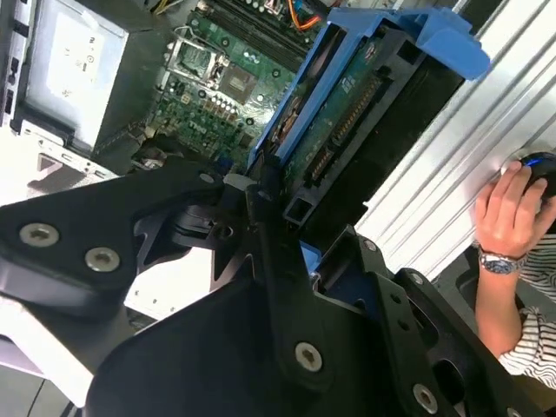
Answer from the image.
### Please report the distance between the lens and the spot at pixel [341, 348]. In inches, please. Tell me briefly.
Relative to the camera, the spot at pixel [341, 348] sits at a depth of 3.1 in.

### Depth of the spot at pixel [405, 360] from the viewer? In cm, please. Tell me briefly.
Relative to the camera, the spot at pixel [405, 360] sits at a depth of 7.6 cm.

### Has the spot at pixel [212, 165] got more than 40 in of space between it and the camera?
Nope.

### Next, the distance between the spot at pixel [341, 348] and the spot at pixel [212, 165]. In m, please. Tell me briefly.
Between the spot at pixel [341, 348] and the spot at pixel [212, 165], the distance is 0.417 m.

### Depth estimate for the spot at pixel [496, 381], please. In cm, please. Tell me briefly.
Relative to the camera, the spot at pixel [496, 381] sits at a depth of 8.8 cm.

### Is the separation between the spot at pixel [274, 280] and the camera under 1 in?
Nope.

